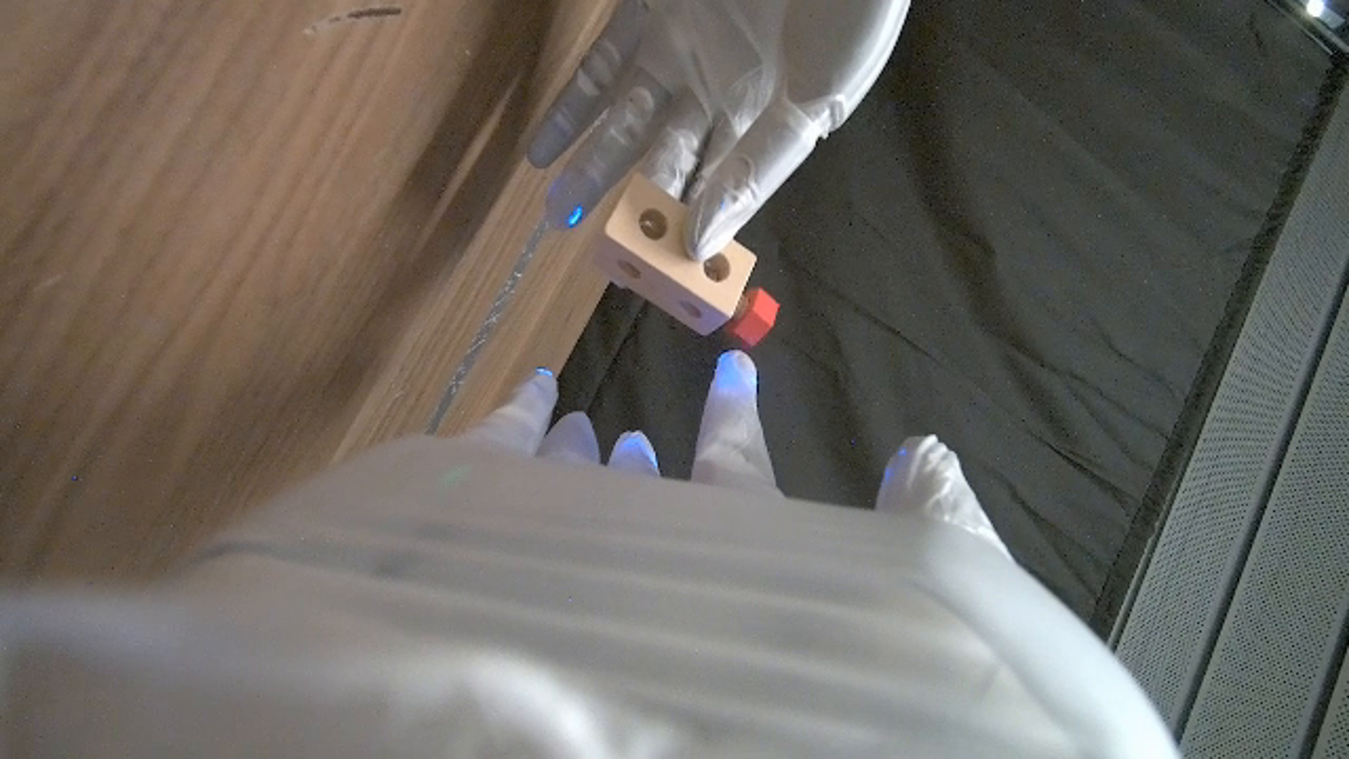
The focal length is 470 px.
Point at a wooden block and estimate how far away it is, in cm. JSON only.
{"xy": [679, 251], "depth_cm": 18.1}
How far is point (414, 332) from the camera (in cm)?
26.2
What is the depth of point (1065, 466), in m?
0.66
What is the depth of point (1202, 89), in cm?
70.9
